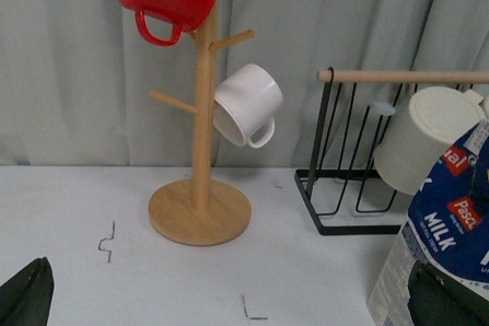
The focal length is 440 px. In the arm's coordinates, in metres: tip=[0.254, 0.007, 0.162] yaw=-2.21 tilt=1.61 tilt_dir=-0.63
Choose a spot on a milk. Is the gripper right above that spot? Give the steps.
Milk: pixel (467, 252)
Going straight down, the gripper lands: below the picture
Error right in the picture ≈ 0.185 m
Error up in the picture ≈ 0.150 m
Picture right, in the arm's axes = (cos(yaw), sin(yaw)) = (cos(-2.21), sin(-2.21)) = (-0.597, -0.803)
Picture up, in the arm's axes = (-sin(yaw), cos(yaw)) = (0.803, -0.597)
Move = error right × picture right + error up × picture up = 0.185 × (-0.597, -0.803) + 0.150 × (0.803, -0.597) = (0.010, -0.238) m
New position = tip + move = (0.254, 0.007) + (0.010, -0.238) = (0.264, -0.231) m
Distance to move = √(0.010² + (-0.238)²) = 0.238 m
Lined up (within 0.02 m)? 0.238 ≥ 0.02, so no
